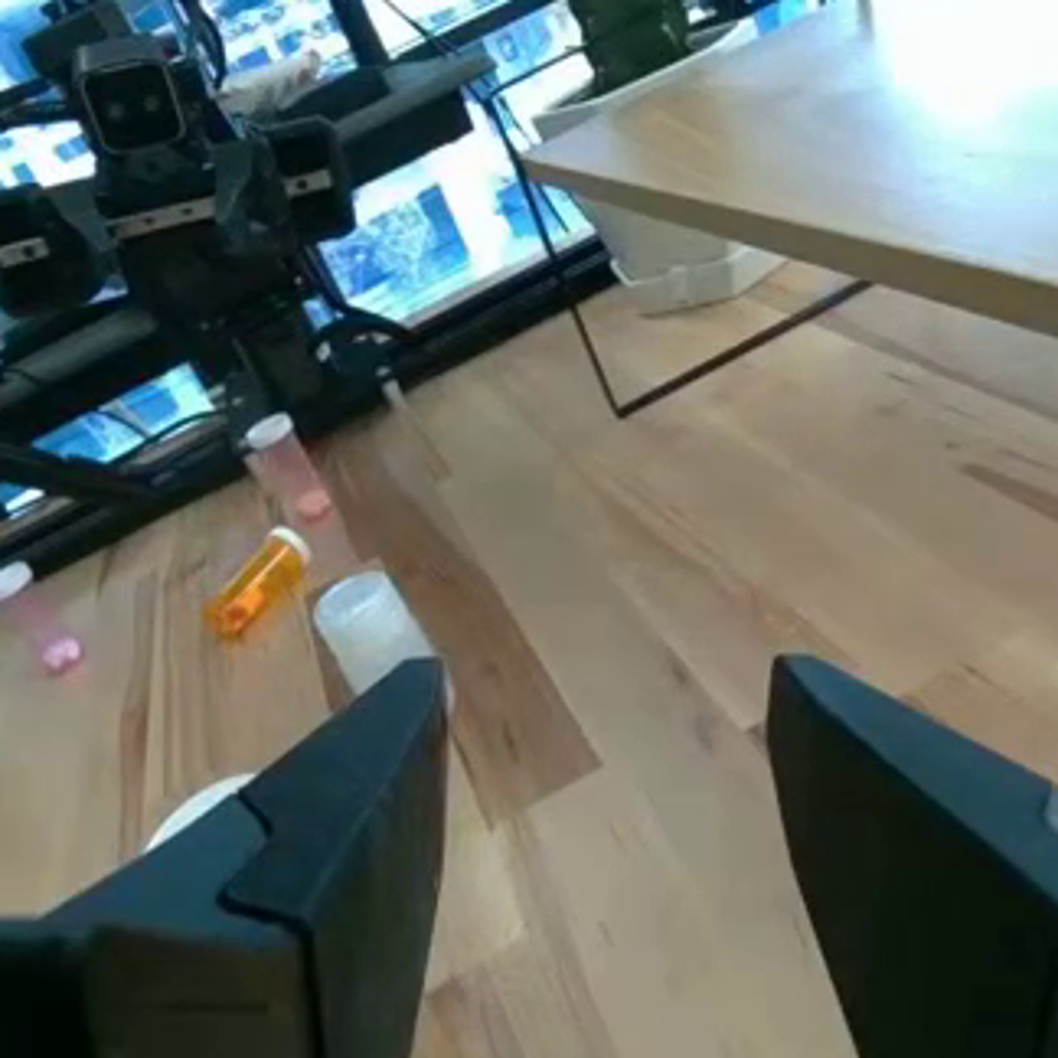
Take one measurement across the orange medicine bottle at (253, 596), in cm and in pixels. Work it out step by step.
Actual span: about 6.4 cm
Endpoints: (221, 634), (302, 540)
Span in pixels = sqrt((302 - 221)^2 + (634 - 540)^2) = 124 px
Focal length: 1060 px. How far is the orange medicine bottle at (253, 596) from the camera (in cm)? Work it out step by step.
Depth = focal length * actual span / span in pixels = 1060 * 6.4 / 124 = 54.7 cm
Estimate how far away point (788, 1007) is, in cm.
25.9
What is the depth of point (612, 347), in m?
0.66
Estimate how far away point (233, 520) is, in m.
0.67
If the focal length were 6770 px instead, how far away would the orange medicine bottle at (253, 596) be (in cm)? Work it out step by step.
Depth = focal length * actual span / span in pixels = 6770 * 6.4 / 124 = 349.4 cm
